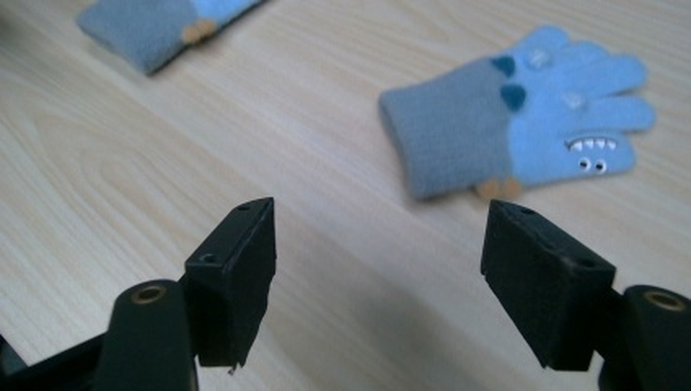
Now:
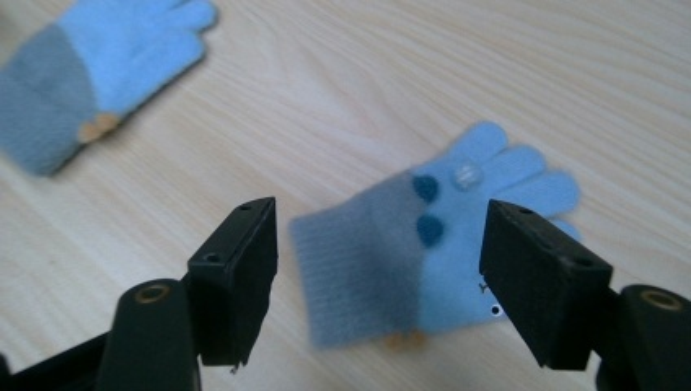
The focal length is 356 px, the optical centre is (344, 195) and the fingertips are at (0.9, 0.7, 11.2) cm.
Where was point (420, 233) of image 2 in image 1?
[504, 99]
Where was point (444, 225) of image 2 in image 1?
[524, 94]
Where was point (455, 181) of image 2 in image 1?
[529, 63]
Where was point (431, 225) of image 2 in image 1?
[514, 92]
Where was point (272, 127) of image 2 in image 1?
[352, 36]
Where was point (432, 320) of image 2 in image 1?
[525, 170]
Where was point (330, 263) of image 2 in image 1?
[424, 122]
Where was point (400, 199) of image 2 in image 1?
[481, 75]
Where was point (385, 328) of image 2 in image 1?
[482, 172]
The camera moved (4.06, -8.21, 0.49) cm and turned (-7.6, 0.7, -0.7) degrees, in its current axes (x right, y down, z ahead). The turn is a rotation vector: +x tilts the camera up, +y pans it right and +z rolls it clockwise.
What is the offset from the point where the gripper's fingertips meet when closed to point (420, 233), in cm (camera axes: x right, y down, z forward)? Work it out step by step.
Same point in image 1: (504, 99)
Lens distortion: small
Corrected for the turn = (504, 99) rotated by (7.6, -0.7, 0.7) degrees = (507, 49)
Shift in y = 49 - 233 = -184 px
Pixels from centre = 49 - 195 = -146 px
Depth = (focal length * move down - pixels from centre * move ahead) / shift = (356 * (-8.21) - (-146) * 0.49) / (-184) = (-2922.76 - (-71.54)) / (-184) = -2851.22 / (-184) = 15.5 cm
Right of the camera = (x - centre x) * depth / focal length = (420 - 344) * 15.5 / 356 = 3.3 cm
Down from the camera = (y - centre y) * depth / focal length = (233 - 195) * 15.5 / 356 = 1.7 cm
From the fingertips = (right, down, depth) - fingertips = (3.3, 1.7, 15.5) - (0.9, 0.7, 11.2) = (2.4, 1.0, 4.3) cm
Between the fingers? no
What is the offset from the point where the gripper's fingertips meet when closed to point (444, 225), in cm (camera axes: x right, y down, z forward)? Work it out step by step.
Same point in image 1: (524, 94)
Lens distortion: small
Corrected for the turn = (524, 94) rotated by (7.6, -0.7, 0.7) degrees = (529, 44)
Shift in y = 44 - 225 = -181 px
Pixels from centre = 44 - 195 = -151 px
Depth = (focal length * move down - pixels from centre * move ahead) / shift = (356 * (-8.21) - (-151) * 0.49) / (-181) = (-2922.76 - (-73.99)) / (-181) = -2848.77 / (-181) = 15.7 cm
Right of the camera = (x - centre x) * depth / focal length = (444 - 344) * 15.7 / 356 = 4.4 cm
Down from the camera = (y - centre y) * depth / focal length = (225 - 195) * 15.7 / 356 = 1.3 cm
From the fingertips = (right, down, depth) - fingertips = (4.4, 1.3, 15.7) - (0.9, 0.7, 11.2) = (3.5, 0.6, 4.5) cm
Between the fingers? no
